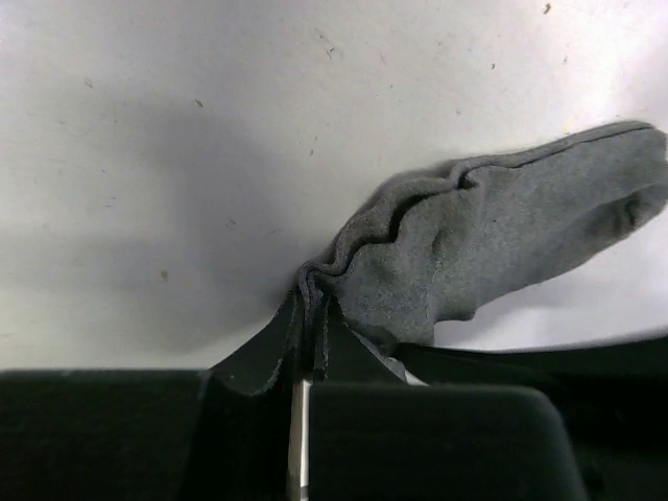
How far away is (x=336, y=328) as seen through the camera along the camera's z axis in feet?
0.350

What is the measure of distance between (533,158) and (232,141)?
0.121 m

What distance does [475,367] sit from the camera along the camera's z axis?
0.561ft

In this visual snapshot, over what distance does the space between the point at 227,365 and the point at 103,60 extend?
6.6 centimetres

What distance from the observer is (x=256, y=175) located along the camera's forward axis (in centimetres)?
11.4

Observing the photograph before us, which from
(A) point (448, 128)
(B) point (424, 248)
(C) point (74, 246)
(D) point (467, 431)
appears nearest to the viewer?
(D) point (467, 431)

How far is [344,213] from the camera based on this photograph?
5.46 inches

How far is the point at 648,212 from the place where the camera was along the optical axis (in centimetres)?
20.5

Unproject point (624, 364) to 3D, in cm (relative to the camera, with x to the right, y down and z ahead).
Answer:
(10.0, 3.8, 13.8)

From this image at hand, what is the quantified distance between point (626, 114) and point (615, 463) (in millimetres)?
148

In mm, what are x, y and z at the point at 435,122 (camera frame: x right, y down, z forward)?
(34, -43, 133)

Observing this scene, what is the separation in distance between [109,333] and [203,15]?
0.303ft

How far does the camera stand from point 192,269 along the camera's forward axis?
4.84 inches

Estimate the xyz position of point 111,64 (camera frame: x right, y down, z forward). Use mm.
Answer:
(-45, -39, 82)

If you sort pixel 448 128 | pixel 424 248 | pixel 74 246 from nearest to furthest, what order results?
pixel 74 246
pixel 448 128
pixel 424 248

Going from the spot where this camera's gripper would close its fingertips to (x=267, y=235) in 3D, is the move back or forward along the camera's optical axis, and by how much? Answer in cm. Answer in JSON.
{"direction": "back", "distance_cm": 2.1}

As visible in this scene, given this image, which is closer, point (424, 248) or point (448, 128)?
point (448, 128)

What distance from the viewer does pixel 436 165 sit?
0.146m

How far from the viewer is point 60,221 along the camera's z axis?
9.6 centimetres

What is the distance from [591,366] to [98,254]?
16.1cm

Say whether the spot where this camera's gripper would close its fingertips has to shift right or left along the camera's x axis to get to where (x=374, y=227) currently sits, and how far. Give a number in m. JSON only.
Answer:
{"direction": "right", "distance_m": 0.020}

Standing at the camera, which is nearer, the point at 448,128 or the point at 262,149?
the point at 262,149

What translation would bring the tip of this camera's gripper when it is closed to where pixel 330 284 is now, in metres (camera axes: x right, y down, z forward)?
(0.005, -0.006, -0.002)

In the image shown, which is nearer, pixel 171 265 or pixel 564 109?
pixel 171 265

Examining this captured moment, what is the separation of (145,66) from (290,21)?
34mm

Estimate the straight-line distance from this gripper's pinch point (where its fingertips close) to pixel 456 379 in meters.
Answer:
0.078

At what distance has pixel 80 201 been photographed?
0.096m
